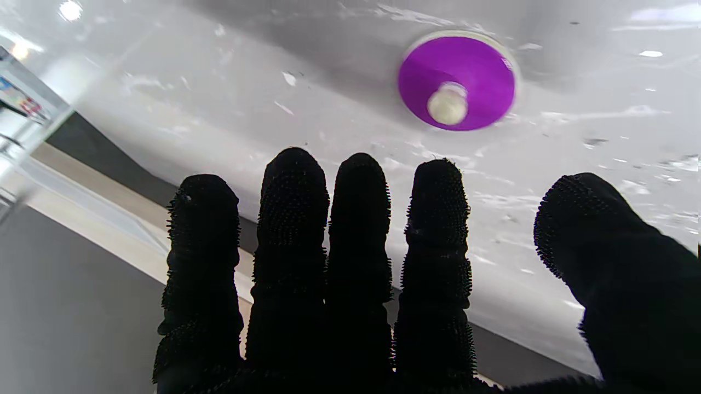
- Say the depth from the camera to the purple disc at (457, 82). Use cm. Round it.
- 11 centimeters
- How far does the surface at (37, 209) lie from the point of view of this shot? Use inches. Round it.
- 19 inches
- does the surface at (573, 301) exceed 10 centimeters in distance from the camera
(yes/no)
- yes
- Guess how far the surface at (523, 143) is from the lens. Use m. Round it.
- 0.12 meters
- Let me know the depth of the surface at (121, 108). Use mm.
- 293 millimeters
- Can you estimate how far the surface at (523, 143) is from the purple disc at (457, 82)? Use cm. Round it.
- 4 centimeters
